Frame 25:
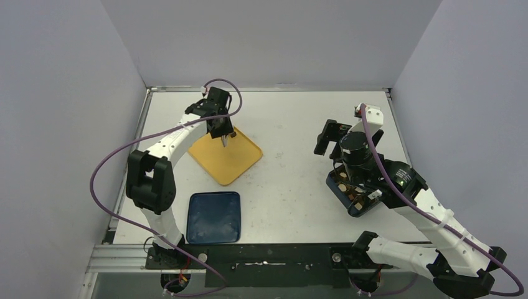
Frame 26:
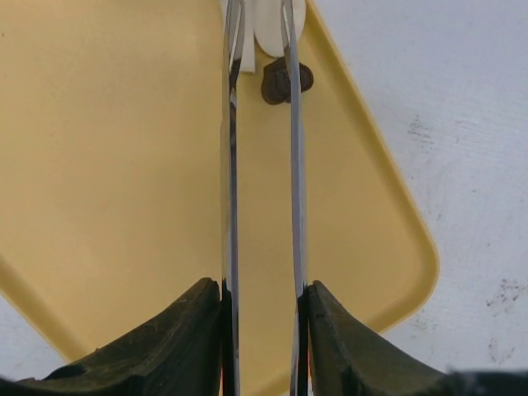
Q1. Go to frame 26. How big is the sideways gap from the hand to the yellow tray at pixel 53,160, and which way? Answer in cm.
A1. 11.6 cm to the left

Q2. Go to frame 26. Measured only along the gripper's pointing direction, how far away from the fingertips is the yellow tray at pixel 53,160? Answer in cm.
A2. 9.6 cm

